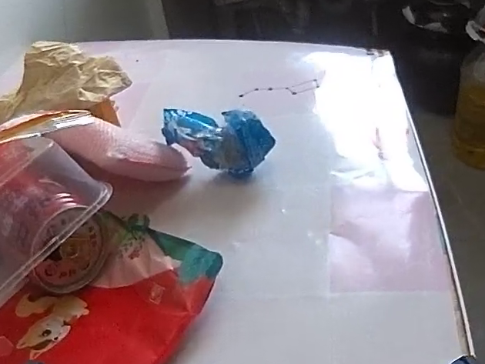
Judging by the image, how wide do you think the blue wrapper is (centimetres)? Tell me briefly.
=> roughly 4.4 centimetres
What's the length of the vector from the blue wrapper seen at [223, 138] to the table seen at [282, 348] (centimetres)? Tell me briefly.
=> 16.6 centimetres or so.
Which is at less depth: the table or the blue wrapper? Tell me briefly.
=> Closer: the table
